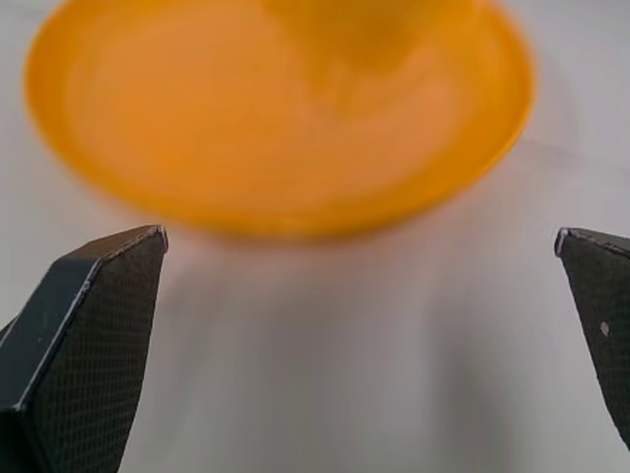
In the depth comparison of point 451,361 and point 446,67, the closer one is point 451,361.
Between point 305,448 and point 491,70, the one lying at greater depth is point 491,70.
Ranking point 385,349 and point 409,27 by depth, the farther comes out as point 409,27.
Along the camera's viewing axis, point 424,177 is 0.195 meters out.
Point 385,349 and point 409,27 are 0.169 meters apart.
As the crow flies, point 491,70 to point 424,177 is 0.072 meters.
